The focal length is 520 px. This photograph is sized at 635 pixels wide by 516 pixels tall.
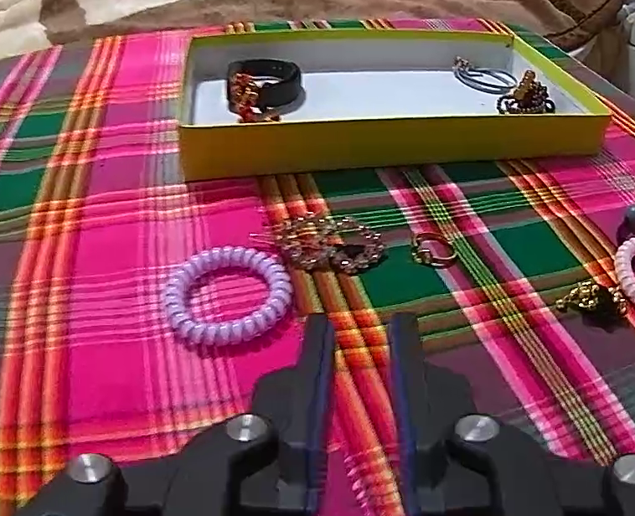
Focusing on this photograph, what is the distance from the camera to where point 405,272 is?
23.5cm

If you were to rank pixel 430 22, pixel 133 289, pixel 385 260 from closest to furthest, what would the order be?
pixel 133 289
pixel 385 260
pixel 430 22

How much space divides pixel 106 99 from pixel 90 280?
191 millimetres

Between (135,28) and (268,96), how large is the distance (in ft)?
1.38

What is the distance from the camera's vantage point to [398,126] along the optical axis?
0.28m

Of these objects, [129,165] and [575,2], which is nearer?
[129,165]

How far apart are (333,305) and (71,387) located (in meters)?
0.11

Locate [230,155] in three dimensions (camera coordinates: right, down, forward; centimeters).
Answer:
(-4.7, -5.4, 27.2)

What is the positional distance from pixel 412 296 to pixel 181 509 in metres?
0.17

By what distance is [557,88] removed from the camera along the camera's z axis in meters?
0.36

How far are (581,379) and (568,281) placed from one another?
0.06 metres

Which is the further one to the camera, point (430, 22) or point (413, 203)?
point (430, 22)

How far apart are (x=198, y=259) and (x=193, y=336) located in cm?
4.2

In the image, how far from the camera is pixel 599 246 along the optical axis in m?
0.25

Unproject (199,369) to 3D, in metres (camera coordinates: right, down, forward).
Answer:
(-0.045, 0.043, 0.192)

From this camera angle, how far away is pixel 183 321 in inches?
7.90

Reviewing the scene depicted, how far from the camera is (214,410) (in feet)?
0.59

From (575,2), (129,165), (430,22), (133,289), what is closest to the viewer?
(133,289)

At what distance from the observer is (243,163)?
277mm

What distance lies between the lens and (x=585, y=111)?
0.33m

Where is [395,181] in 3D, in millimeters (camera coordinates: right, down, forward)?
(44, -43, 288)

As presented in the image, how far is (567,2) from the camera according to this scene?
2.619 feet

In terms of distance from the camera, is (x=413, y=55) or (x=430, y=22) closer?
(x=413, y=55)
